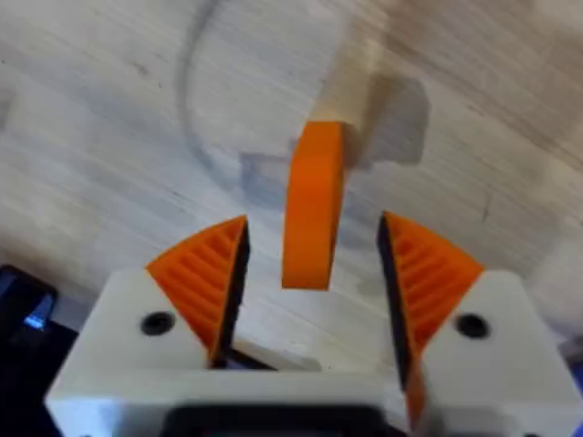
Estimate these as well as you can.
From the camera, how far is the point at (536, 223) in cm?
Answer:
24.8
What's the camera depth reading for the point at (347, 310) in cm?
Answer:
30.6
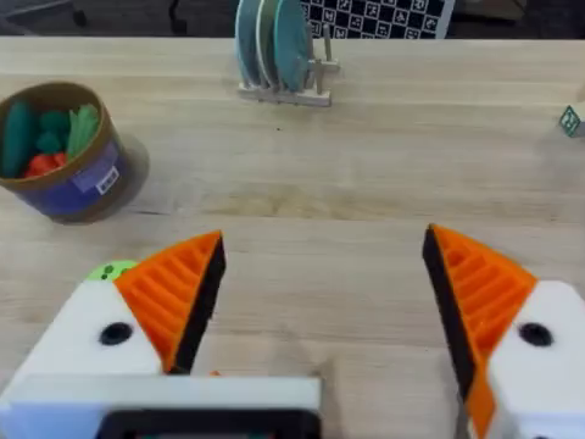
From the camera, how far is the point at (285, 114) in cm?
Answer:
59.4
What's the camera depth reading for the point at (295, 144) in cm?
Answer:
56.5
